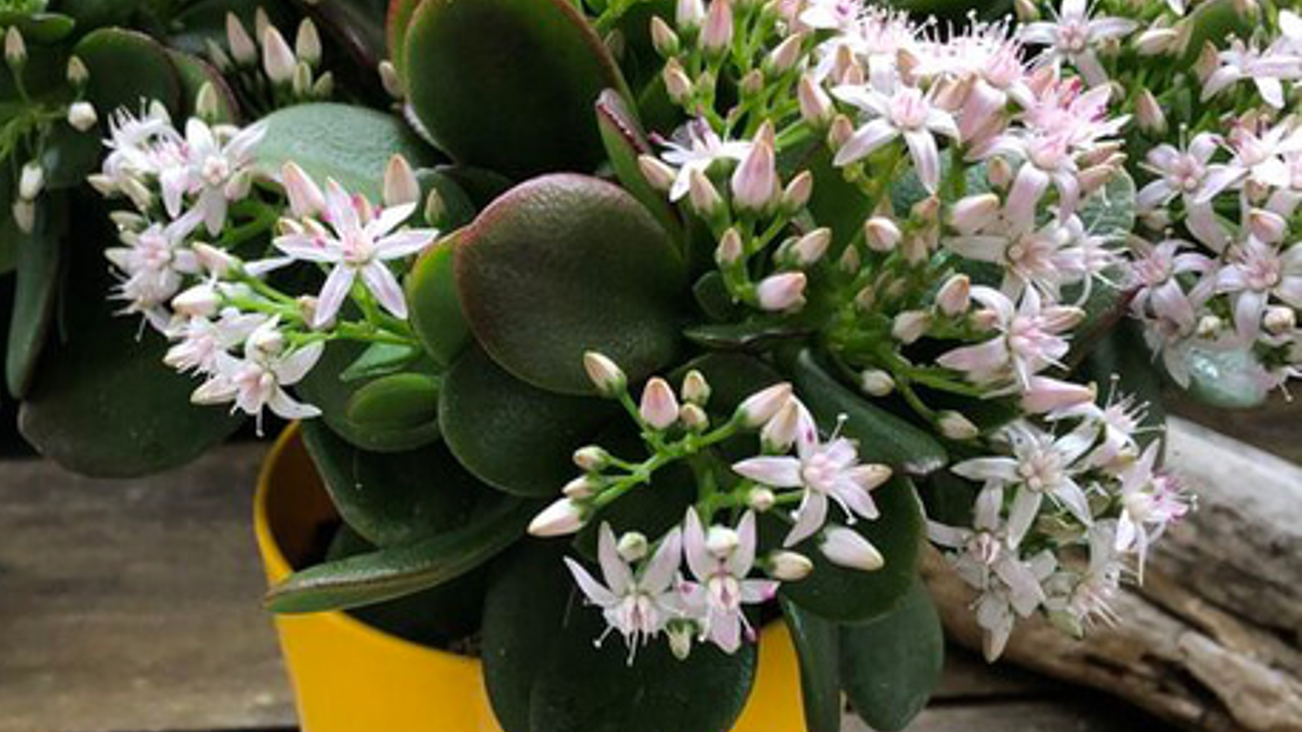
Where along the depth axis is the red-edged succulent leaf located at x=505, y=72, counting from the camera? 0.603 meters
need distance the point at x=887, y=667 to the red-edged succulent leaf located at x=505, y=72 0.159 meters
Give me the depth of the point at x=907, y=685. 0.648 meters
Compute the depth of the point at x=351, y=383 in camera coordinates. 0.617 meters
